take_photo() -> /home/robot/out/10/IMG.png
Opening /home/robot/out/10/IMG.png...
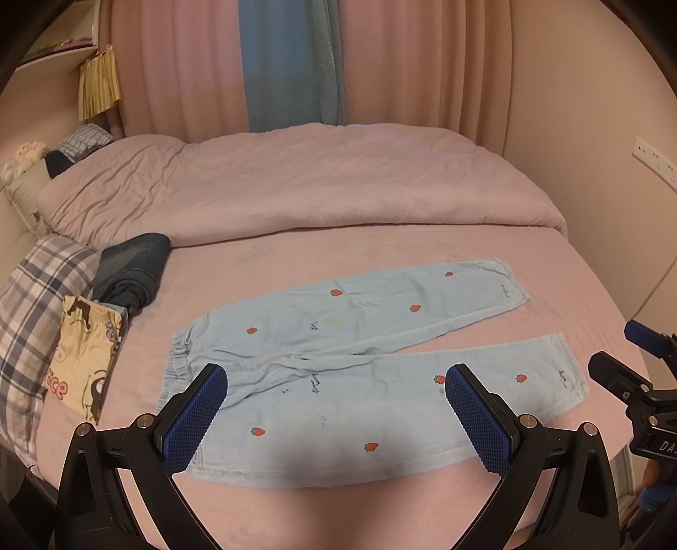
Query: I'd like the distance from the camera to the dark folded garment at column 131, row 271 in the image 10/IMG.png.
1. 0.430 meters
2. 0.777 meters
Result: 1.
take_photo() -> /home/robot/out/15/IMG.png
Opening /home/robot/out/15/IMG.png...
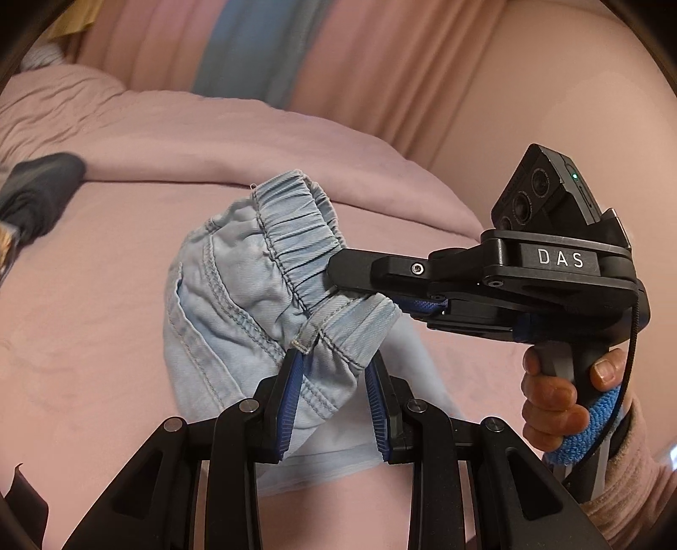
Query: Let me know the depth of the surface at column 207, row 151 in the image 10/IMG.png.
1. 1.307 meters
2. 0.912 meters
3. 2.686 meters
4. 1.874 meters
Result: 2.
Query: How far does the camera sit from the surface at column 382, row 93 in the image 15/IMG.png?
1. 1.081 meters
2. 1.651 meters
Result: 1.
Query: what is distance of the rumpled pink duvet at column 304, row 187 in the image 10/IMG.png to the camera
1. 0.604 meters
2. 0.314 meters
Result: 1.
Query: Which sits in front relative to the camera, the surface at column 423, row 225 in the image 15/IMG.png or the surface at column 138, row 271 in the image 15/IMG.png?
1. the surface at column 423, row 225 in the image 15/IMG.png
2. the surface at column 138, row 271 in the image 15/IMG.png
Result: 2.
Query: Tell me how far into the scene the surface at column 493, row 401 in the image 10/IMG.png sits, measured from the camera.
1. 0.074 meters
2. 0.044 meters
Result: 1.
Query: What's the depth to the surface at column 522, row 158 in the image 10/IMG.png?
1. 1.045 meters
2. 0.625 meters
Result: 1.
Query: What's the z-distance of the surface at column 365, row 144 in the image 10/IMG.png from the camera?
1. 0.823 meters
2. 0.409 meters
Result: 1.
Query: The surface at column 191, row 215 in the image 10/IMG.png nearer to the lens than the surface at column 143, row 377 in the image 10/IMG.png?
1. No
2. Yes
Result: 1.
